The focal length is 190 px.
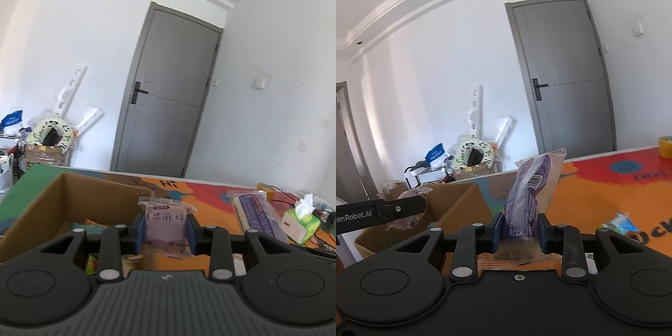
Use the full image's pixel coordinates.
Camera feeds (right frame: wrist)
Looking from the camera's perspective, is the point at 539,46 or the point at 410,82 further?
the point at 410,82

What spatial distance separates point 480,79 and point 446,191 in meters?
1.745

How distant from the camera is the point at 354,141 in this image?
210.6 cm

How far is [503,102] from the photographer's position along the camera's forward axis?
1875 mm

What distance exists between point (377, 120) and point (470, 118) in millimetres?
1446

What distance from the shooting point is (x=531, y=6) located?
1.454m

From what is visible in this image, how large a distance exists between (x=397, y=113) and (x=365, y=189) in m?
1.251

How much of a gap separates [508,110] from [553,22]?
106.4 centimetres

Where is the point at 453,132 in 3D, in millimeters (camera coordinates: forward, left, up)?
(2064, 563, 393)

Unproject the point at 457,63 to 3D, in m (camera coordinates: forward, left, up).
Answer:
(1.793, 0.513, 1.099)

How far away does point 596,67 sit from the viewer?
5.221 feet

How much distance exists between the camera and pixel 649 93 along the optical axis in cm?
94.8

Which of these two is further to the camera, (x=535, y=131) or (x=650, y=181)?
(x=535, y=131)

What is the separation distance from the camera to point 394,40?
5.746ft

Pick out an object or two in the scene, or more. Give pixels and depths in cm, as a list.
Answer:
- long purple bread packet [530,197]: 13.4 cm
- small blue-green snack [620,225]: 23.4 cm

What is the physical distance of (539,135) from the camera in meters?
1.932

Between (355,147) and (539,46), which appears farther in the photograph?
(355,147)

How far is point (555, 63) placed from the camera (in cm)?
165.6
